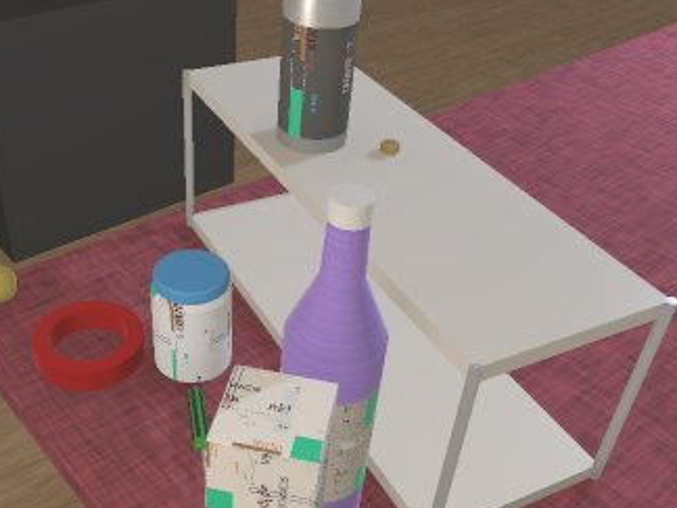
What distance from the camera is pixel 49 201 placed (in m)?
2.301

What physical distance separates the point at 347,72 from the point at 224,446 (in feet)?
1.264

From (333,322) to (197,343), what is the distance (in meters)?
0.244

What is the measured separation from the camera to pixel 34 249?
234.2cm

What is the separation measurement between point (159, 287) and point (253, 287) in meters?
0.180

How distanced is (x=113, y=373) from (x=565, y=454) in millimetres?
425

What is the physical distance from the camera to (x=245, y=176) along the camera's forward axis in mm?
2835

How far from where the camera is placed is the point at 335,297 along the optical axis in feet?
1.798

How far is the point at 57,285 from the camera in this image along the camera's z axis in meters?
0.894

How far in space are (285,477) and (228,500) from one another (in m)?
0.049

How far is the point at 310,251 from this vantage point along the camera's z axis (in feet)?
3.164

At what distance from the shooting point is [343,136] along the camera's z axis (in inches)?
30.71

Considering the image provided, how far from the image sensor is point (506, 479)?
713 millimetres

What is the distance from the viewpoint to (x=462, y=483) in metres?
0.704

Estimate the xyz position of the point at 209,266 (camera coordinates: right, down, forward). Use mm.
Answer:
(-121, 12, 759)

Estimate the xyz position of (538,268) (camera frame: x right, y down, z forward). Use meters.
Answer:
(0.154, 0.012, 0.649)

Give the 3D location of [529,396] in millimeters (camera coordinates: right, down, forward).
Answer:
(184, 138, 801)
